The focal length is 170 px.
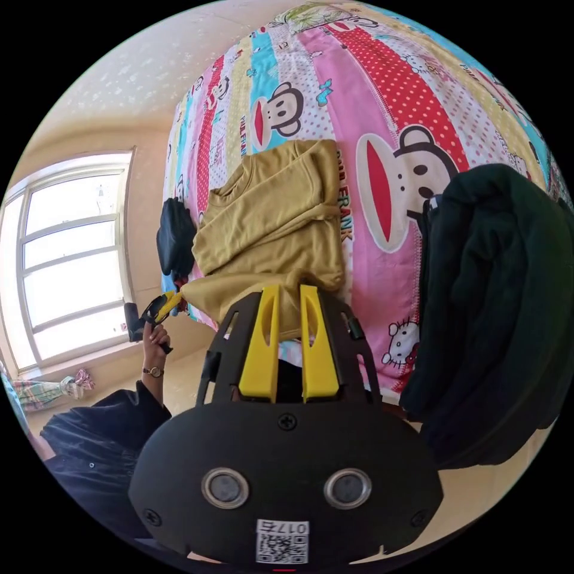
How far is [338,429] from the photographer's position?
4.1cm

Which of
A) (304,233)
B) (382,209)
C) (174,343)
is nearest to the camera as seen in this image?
(382,209)

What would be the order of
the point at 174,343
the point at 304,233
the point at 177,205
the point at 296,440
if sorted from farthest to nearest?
the point at 174,343, the point at 177,205, the point at 304,233, the point at 296,440

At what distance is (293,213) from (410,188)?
181mm

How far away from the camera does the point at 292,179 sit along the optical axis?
248mm

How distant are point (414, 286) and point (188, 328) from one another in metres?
1.726

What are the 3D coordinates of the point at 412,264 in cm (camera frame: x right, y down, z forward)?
(17.0, -3.8, 18.4)

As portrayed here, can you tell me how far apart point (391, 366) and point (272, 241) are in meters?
0.306

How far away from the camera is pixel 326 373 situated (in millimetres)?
65

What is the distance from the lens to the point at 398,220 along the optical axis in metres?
0.182

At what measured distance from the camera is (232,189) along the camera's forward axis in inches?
14.09

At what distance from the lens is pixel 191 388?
1.027 meters

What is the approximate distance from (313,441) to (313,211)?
0.826ft

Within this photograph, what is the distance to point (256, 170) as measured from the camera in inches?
11.68

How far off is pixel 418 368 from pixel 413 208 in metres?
0.196

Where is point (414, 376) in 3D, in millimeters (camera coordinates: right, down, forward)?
(146, 95, 140)

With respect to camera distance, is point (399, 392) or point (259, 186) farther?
point (259, 186)

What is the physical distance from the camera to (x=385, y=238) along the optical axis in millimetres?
199

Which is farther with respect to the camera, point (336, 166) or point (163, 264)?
point (163, 264)

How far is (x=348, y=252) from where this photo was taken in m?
0.240

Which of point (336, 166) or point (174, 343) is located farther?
point (174, 343)

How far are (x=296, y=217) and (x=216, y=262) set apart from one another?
268mm

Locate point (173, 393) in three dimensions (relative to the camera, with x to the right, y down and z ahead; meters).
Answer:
(-0.860, 0.765, 0.955)
